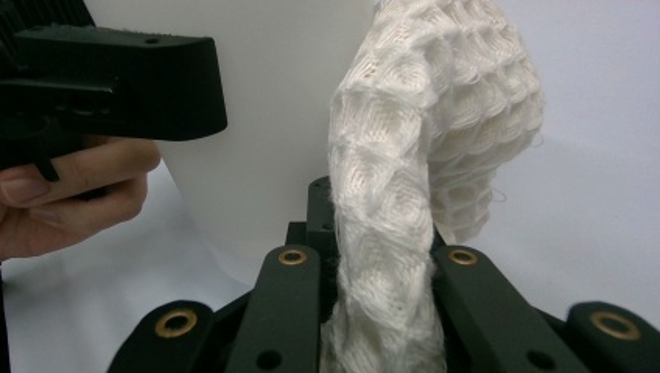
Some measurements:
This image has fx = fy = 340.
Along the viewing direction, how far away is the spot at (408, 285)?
Around 0.066 m
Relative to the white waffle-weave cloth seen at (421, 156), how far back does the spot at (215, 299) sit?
Around 0.114 m
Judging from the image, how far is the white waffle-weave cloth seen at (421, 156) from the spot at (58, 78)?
Around 0.083 m
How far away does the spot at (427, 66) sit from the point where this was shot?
Around 0.075 m
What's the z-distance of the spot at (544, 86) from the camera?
Around 0.237 m
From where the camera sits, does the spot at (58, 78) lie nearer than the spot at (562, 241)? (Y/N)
Y
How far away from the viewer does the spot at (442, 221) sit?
Around 0.124 m
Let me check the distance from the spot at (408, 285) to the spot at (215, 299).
Around 0.150 m
